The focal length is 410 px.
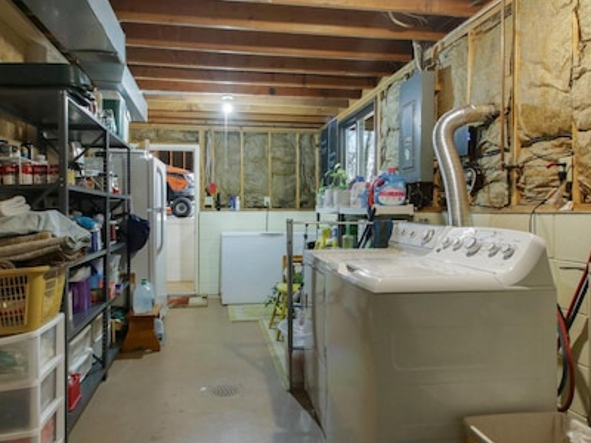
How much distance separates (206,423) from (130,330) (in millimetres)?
1450

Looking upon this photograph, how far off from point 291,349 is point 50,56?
2716mm

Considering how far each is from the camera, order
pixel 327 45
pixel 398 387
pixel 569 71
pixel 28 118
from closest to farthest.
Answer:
pixel 398 387, pixel 569 71, pixel 28 118, pixel 327 45

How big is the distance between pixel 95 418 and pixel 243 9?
272 centimetres

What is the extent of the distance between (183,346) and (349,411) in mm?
2411

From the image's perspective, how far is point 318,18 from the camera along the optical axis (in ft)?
9.22

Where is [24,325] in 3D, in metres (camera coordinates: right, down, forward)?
(-1.14, 0.44, 1.66)

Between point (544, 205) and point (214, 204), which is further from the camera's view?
point (214, 204)

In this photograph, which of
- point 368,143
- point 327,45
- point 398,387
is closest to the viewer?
point 398,387

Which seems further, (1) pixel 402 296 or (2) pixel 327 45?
(2) pixel 327 45

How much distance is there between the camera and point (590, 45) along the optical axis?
171 centimetres

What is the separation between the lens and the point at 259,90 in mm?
4306

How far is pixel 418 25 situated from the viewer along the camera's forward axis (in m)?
2.93

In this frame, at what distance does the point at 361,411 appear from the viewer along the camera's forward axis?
1402 millimetres

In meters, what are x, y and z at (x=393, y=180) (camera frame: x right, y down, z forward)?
(0.69, -0.29, 2.89)

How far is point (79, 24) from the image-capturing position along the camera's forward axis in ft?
6.76

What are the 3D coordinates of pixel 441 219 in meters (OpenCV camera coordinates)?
(1.00, -0.01, 2.85)

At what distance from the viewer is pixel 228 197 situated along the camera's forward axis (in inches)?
232

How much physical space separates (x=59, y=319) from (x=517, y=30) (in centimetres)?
273

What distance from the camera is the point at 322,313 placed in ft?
6.67

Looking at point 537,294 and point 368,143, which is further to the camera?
point 368,143

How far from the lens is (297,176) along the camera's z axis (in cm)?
603

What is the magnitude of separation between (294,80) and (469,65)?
1.86 m
